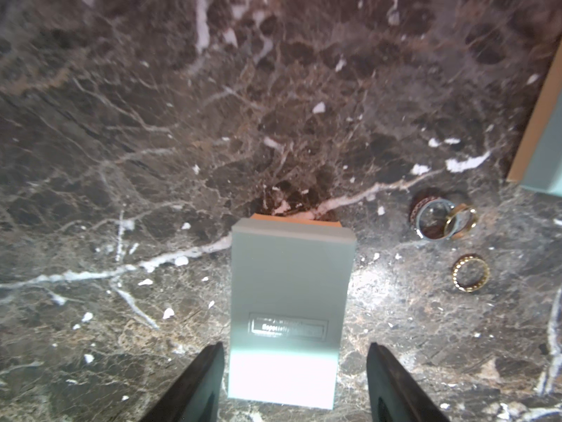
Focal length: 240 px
fingertip plane to the mint box located at (291, 289):
0.013 m
left-right and up-down from the tool axis to the mint box located at (291, 289):
left 0.002 m, up 0.019 m
